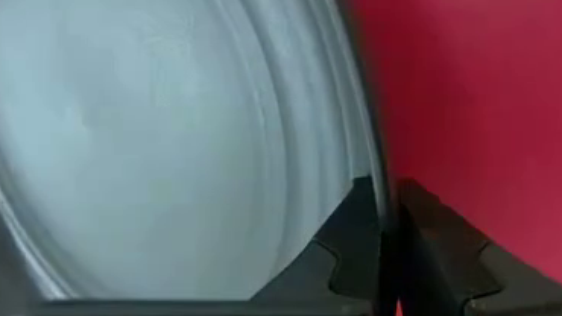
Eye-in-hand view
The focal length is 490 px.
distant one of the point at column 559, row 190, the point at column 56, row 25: The point at column 56, row 25.
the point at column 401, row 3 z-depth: 14.5 centimeters.
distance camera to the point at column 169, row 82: 14.5 centimeters.
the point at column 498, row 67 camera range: 13.8 centimeters.
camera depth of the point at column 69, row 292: 19.3 centimeters.
